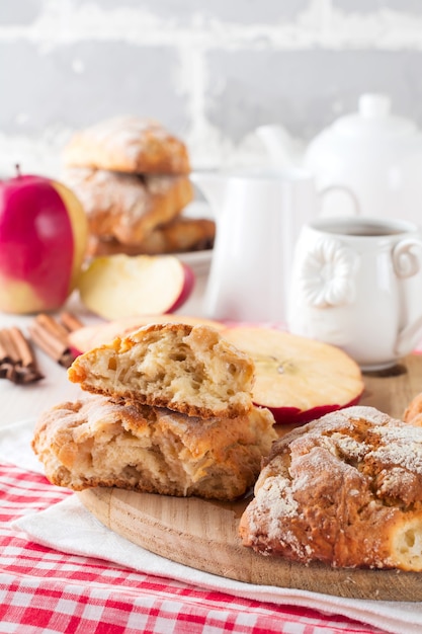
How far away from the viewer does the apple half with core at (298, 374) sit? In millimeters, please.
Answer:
Approximately 640 millimeters.
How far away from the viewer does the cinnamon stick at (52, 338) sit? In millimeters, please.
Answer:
Approximately 742 millimeters.
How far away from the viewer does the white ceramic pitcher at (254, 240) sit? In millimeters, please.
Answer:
Approximately 763 millimeters.
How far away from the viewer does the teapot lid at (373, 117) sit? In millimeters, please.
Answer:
Approximately 870 millimeters.
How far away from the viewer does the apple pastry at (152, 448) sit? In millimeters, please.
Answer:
Approximately 550 millimeters.
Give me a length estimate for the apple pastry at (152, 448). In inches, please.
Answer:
Approximately 3.8 inches.
